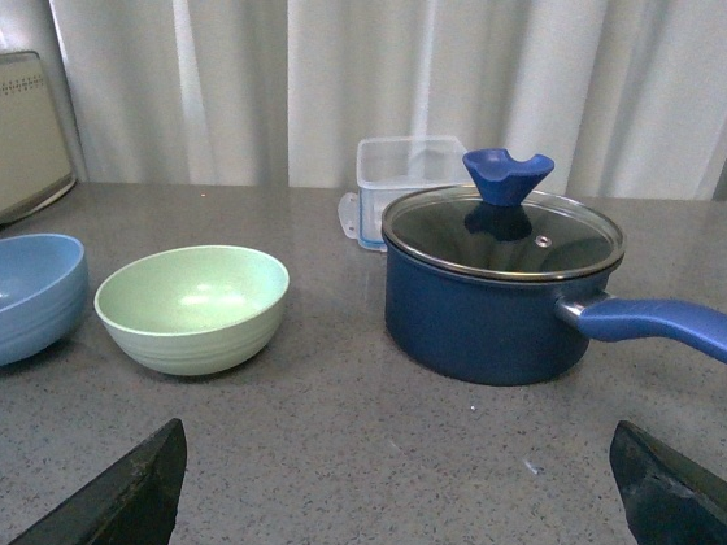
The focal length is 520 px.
whats the distance to the green bowl near x=194, y=310 from the gripper fingers
A. 188 mm
B. 633 mm
C. 345 mm
D. 102 mm
C.
How far does the hand need to go straight ahead to be even with the blue bowl near x=14, y=310?
A. 115 mm
B. 362 mm
C. 640 mm
D. 204 mm
D.
Looking at the gripper, is the blue bowl near x=14, y=310 off to its left or its right?
A. left
B. right
A.
